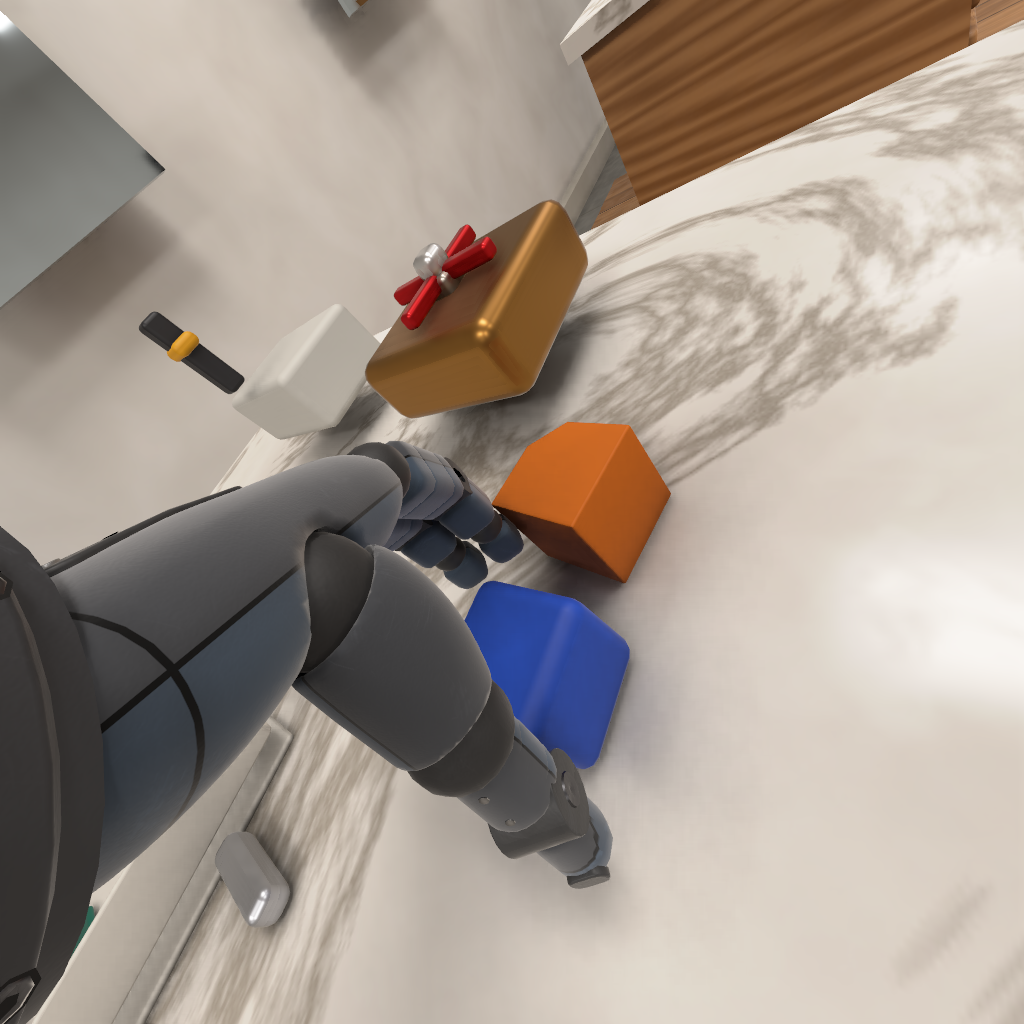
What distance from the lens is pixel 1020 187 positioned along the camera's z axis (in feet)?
0.551

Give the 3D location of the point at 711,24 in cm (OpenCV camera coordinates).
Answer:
(50.7, -123.9, 111.9)

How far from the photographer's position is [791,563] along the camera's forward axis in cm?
14.3

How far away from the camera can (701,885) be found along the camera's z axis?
0.114 meters

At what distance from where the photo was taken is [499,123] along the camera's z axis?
2.302m

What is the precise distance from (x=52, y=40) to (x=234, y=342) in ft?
2.487

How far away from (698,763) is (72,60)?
1.984 m

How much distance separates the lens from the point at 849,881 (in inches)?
3.95

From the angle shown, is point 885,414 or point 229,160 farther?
point 229,160

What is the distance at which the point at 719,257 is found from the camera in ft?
0.830

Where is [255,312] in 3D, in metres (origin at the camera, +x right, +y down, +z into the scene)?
(-0.847, -0.659, 1.454)

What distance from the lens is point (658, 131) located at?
52.91 inches

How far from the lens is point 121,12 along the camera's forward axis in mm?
1201

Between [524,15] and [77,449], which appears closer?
[77,449]

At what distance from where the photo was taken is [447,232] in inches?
80.76

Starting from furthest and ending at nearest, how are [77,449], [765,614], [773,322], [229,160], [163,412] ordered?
[229,160] > [163,412] > [77,449] > [773,322] > [765,614]

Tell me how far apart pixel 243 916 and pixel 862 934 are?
0.214m

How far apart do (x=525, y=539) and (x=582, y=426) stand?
72 millimetres

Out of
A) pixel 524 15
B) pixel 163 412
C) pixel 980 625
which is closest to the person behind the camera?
pixel 980 625

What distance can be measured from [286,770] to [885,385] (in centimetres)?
31.9

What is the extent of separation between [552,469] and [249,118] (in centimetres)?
199.3

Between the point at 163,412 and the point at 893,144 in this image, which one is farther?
the point at 163,412

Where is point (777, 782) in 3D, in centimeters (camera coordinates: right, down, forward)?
(7.0, 7.2, 11.6)
